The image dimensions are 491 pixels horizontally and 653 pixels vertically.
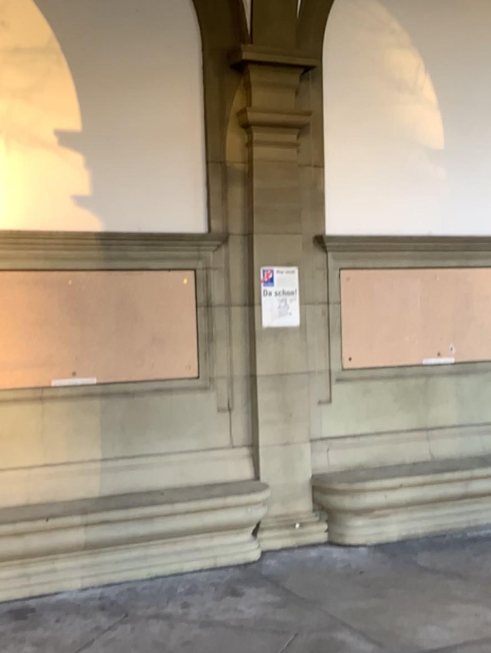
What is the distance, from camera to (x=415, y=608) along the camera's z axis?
4.91 m

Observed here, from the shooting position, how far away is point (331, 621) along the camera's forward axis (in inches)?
187

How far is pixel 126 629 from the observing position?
4.67 meters

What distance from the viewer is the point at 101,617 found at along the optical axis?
4.90 m
